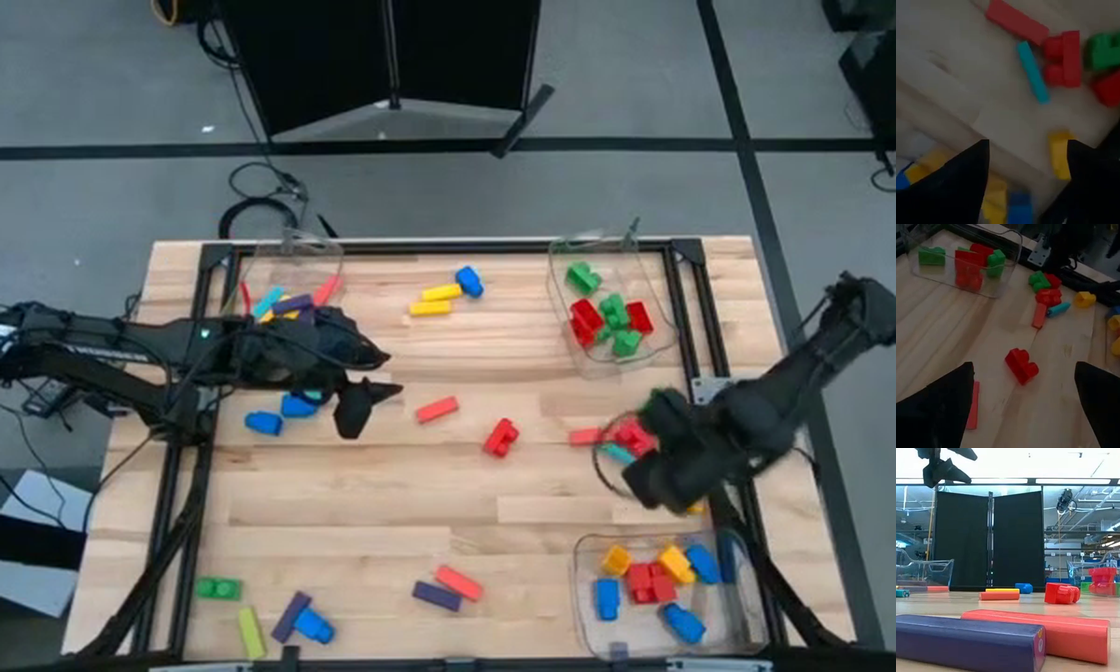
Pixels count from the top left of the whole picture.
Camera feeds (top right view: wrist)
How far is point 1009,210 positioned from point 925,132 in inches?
6.18

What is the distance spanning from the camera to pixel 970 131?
0.284 m

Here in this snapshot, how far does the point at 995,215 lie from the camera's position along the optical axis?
269 millimetres

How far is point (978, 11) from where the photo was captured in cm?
25.1

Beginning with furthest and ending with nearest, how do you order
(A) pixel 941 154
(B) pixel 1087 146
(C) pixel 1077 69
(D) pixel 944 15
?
(A) pixel 941 154 > (D) pixel 944 15 > (C) pixel 1077 69 > (B) pixel 1087 146

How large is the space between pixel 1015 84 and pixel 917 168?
0.510ft

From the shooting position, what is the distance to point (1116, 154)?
10.21 inches

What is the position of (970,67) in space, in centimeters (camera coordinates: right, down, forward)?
(-4.8, -5.8, 26.6)

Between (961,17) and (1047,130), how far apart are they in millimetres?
183

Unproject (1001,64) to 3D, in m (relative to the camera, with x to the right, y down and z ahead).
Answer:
(-0.008, -0.062, 0.264)

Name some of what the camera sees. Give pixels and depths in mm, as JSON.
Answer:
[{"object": "yellow block", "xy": [1060, 154], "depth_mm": 252}, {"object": "teal bar", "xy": [1032, 71], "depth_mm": 243}, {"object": "green block", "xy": [1116, 46], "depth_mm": 231}]

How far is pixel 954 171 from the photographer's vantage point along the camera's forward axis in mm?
69

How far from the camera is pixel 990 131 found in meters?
0.283

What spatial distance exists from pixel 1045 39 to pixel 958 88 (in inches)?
4.99

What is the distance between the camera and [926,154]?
0.910 feet

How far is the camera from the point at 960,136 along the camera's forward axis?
0.286m

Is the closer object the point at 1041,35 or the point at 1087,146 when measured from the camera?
the point at 1087,146

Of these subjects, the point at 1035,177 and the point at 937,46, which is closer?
the point at 937,46
